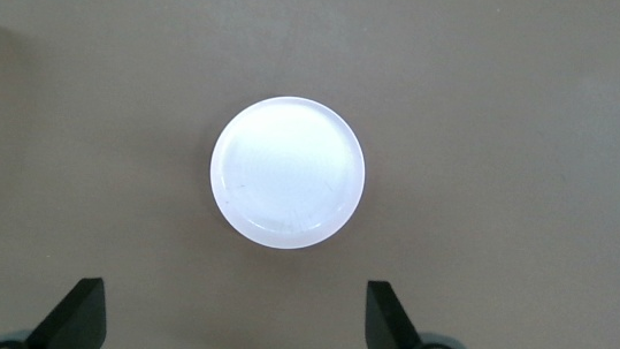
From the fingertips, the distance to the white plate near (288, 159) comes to 384 millimeters.
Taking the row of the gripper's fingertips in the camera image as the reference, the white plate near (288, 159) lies above it.
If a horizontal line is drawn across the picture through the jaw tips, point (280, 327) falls below it.
